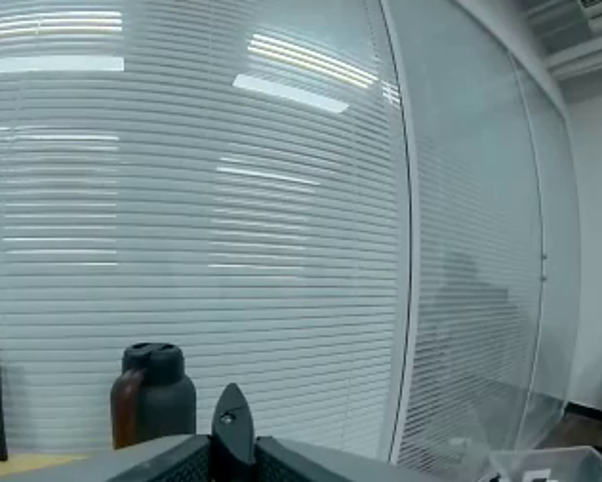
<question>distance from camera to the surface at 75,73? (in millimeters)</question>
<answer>437 millimeters</answer>
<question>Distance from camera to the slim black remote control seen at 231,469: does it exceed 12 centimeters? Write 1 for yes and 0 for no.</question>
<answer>0</answer>
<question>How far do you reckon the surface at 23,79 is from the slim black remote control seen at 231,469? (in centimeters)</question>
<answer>72.2 centimeters</answer>
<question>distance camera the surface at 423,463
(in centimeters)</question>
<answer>79.7 centimeters</answer>
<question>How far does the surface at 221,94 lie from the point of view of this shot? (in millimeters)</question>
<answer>583 millimeters</answer>
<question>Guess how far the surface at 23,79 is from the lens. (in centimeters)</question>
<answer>38.2 centimeters</answer>
